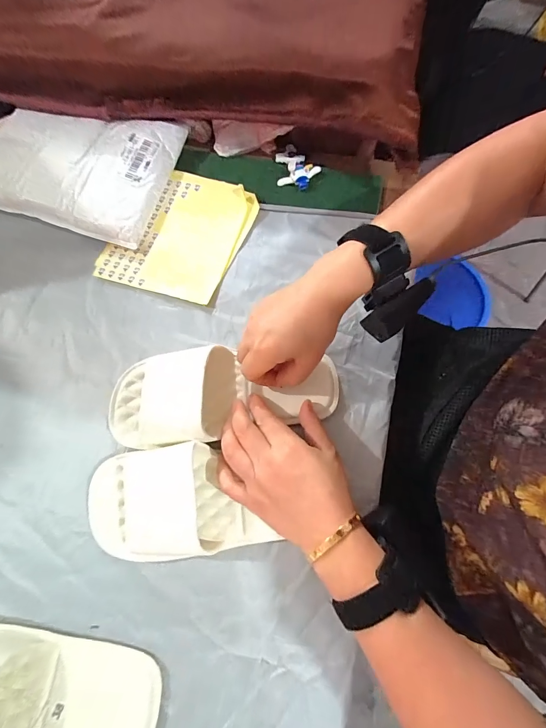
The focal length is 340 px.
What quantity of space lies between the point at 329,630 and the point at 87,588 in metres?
0.225

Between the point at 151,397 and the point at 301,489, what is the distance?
0.182 m

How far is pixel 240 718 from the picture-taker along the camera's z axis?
0.282 metres

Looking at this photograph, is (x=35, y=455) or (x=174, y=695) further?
(x=35, y=455)

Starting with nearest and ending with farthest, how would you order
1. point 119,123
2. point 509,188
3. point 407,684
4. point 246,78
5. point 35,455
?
point 407,684 < point 509,188 < point 35,455 < point 246,78 < point 119,123

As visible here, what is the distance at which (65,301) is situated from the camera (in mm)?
417

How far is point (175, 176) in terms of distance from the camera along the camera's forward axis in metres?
0.461

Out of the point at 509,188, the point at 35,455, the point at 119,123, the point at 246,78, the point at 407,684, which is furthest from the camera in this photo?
the point at 119,123

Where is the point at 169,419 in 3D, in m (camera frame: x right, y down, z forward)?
(-0.099, 0.053, 0.324)

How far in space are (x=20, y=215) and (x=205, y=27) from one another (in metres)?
0.334

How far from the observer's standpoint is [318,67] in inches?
15.28

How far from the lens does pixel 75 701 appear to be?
0.283 m

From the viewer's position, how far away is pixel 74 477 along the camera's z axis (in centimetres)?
34.6

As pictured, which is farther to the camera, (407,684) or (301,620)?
(301,620)

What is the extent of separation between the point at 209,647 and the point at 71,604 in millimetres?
134

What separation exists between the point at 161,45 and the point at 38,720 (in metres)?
0.696

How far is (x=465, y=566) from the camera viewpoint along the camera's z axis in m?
0.337

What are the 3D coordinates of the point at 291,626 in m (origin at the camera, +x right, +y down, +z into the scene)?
(0.016, 0.232, 0.298)

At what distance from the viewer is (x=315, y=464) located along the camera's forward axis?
0.283m

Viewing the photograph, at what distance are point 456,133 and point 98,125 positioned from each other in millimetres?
1239

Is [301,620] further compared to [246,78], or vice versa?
[246,78]

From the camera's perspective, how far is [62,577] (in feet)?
1.040

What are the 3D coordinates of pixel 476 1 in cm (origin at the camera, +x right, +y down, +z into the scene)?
(48.9, -87.3, 81.1)
